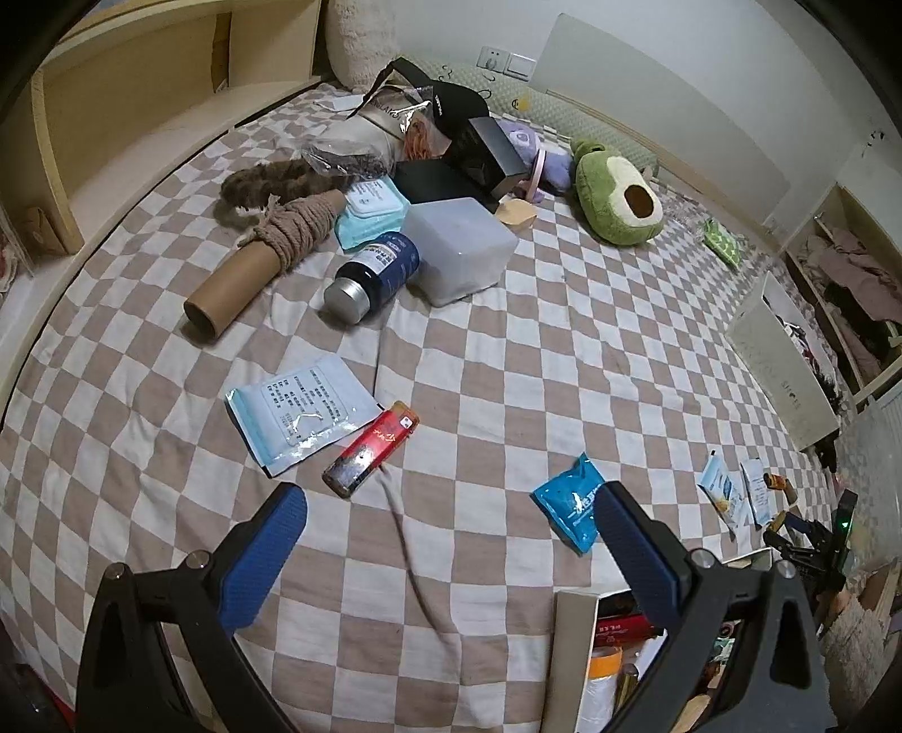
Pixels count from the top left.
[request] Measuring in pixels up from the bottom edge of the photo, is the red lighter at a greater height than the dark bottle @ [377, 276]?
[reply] No.
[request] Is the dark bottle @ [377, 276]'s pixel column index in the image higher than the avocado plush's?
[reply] No.
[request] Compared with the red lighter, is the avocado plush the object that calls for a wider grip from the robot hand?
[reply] Yes.
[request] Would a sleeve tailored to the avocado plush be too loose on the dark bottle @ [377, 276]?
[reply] Yes.
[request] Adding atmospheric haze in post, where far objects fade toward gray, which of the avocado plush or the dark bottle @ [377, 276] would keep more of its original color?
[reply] The dark bottle.
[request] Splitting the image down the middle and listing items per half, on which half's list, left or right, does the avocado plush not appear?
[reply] Left.
